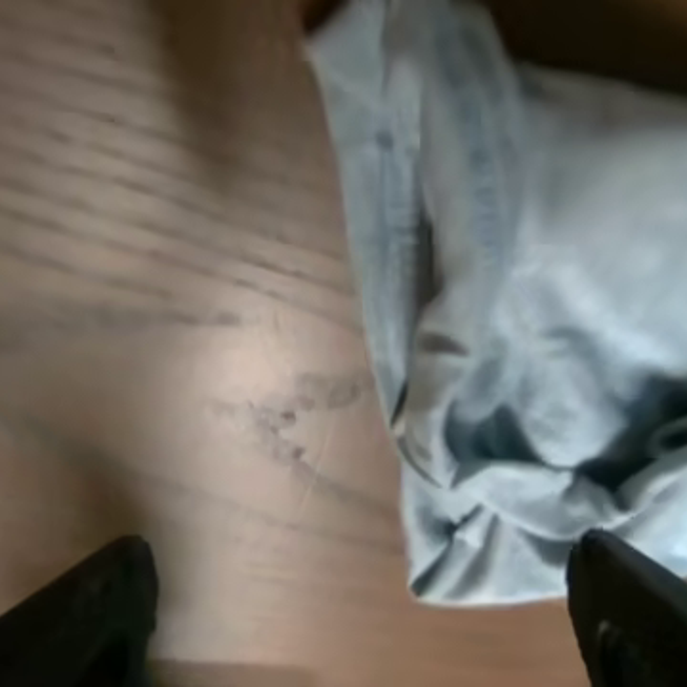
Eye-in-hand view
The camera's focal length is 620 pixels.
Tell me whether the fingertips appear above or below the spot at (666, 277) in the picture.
In the picture, the fingertips are below the spot at (666, 277).
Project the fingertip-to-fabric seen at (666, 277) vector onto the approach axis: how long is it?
The fabric is 8.4 cm ahead.
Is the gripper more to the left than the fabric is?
yes
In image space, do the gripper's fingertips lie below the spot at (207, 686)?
No.
